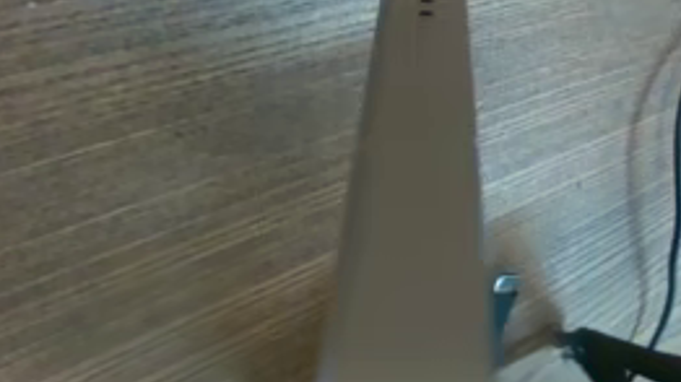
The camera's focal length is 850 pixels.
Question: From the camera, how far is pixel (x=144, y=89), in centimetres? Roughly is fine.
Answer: 15 centimetres

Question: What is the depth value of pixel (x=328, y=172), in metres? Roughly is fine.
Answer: 0.20 metres

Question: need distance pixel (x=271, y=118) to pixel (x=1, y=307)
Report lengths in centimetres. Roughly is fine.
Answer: 6 centimetres

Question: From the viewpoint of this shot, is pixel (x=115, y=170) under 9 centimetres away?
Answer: no

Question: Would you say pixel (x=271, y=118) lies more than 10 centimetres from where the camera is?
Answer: yes

